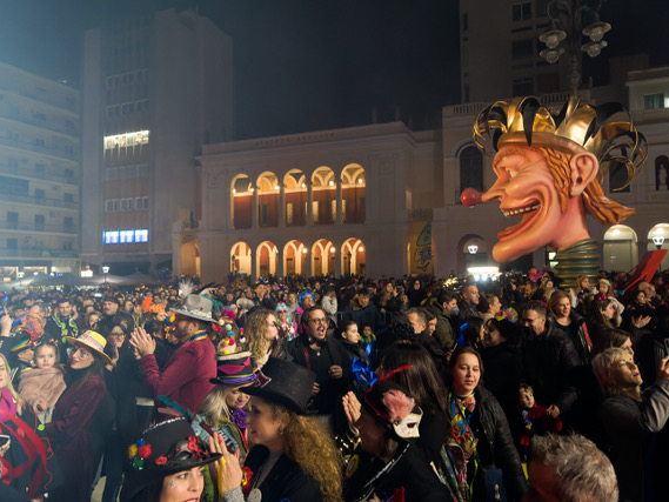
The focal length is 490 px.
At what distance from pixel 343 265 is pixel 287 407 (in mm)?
37205

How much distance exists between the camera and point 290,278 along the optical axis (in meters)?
26.2

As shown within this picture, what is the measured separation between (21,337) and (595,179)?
11.9m

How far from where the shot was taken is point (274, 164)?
3747 cm

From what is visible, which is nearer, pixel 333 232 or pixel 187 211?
pixel 333 232

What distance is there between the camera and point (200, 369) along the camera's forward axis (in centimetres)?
394

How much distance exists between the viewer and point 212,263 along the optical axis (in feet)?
127

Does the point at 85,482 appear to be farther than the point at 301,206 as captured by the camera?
No

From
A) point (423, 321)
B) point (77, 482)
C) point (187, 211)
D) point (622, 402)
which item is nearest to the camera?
point (622, 402)

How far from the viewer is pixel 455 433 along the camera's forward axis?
10.2 feet

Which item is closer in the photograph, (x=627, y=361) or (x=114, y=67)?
(x=627, y=361)

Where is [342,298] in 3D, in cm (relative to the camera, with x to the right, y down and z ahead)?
(21, 122, 1277)

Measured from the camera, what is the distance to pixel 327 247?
39973mm

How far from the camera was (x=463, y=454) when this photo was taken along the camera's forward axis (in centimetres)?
308

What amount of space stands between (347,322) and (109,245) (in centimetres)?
4560

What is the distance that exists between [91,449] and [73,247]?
2015 inches

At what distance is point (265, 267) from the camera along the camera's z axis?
137ft

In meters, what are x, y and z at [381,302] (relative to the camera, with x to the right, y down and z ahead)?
(1.06, 1.16, 11.10)

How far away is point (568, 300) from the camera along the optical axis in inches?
217

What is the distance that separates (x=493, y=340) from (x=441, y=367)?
665mm

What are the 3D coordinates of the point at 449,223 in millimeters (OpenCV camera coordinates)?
(7128, -1670, 30520)

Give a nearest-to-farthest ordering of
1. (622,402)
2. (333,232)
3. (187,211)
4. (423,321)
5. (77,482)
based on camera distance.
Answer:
1. (622,402)
2. (77,482)
3. (423,321)
4. (333,232)
5. (187,211)

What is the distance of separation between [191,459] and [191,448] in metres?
0.04
